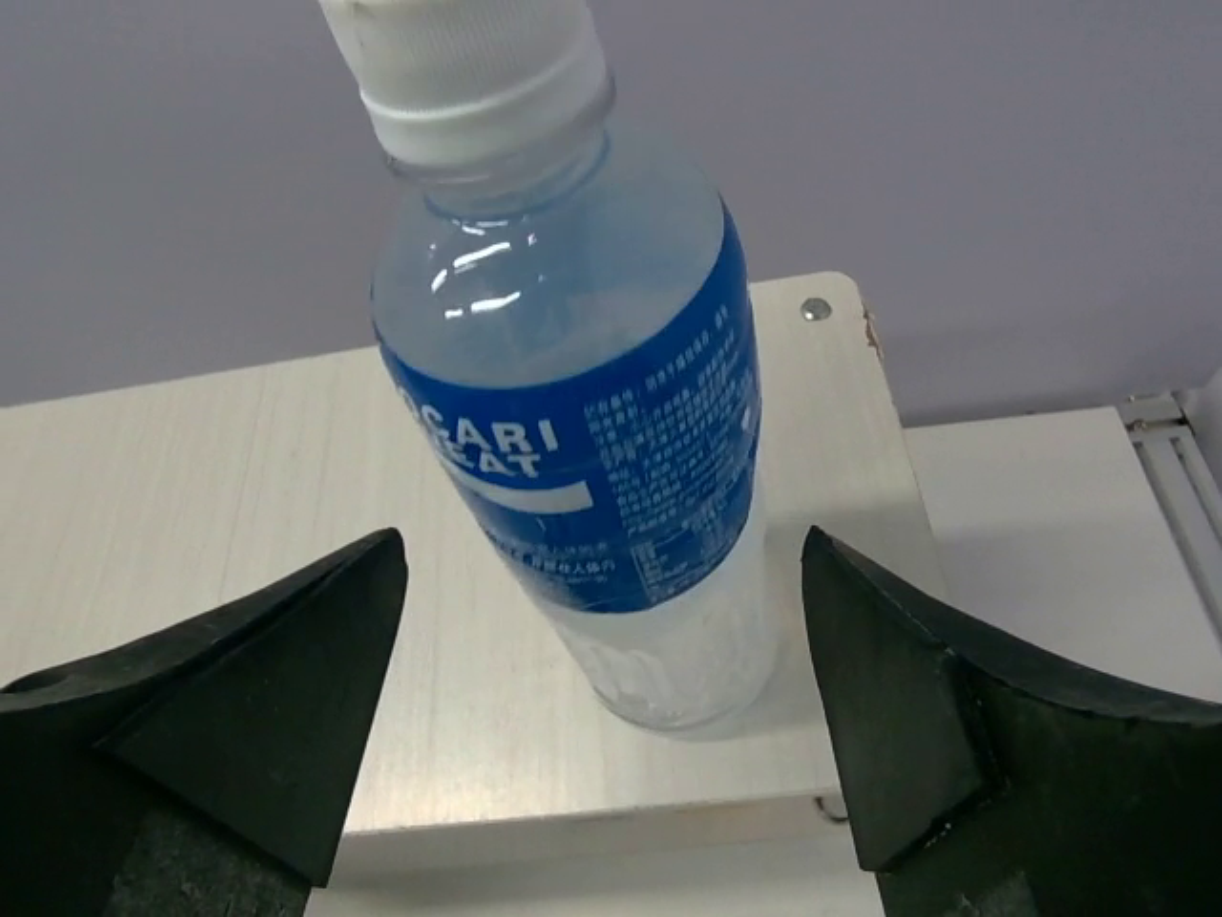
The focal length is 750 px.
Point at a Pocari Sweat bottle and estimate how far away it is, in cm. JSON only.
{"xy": [566, 335], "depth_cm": 10.6}
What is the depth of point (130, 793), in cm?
6.8
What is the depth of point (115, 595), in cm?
28.4
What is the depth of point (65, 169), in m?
0.399
